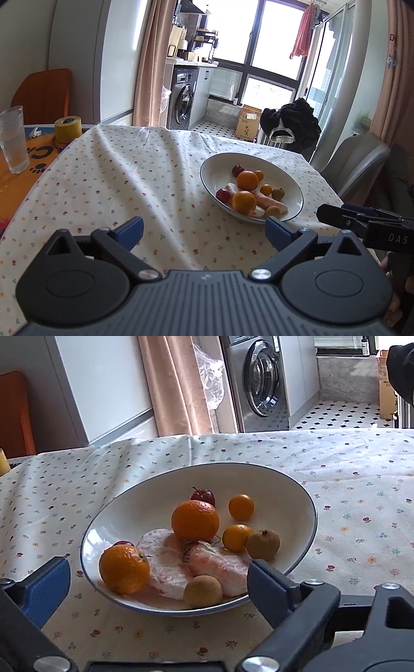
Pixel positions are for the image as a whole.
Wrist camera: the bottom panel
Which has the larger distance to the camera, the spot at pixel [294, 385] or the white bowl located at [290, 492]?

The spot at pixel [294, 385] is deeper.

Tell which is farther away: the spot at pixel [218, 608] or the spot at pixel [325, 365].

The spot at pixel [325, 365] is deeper.

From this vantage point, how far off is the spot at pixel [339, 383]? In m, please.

Close to 2.6 m.

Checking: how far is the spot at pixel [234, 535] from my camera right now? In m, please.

The spot at pixel [234, 535] sits about 0.3 m away.

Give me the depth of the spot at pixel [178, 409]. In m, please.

The camera is 1.3 m from the spot at pixel [178, 409].

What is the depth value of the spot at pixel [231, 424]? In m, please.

It's 1.7 m away.

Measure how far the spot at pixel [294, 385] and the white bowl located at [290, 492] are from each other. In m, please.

About 2.1 m.

